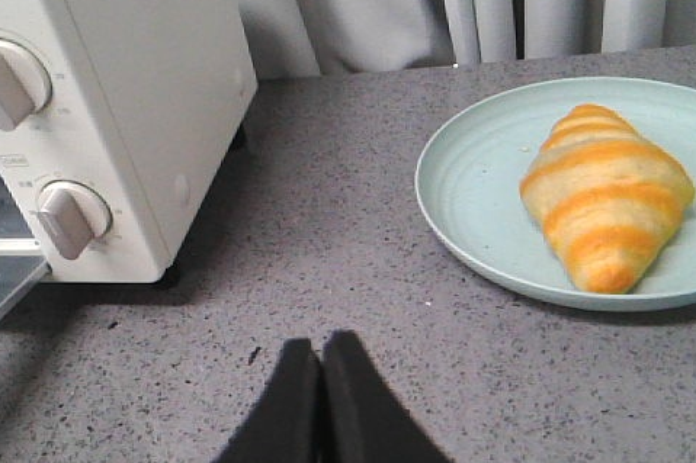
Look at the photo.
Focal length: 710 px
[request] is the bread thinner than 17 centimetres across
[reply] yes
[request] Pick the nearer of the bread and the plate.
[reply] bread
